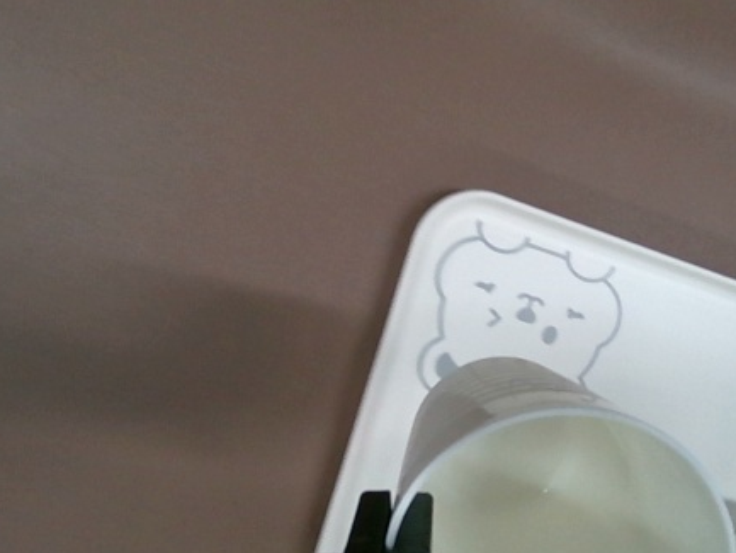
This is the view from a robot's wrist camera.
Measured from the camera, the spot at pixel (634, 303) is 33.2 cm away.
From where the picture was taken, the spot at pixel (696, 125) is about 33.7 cm away.
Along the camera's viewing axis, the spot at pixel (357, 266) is 32.0 cm out.
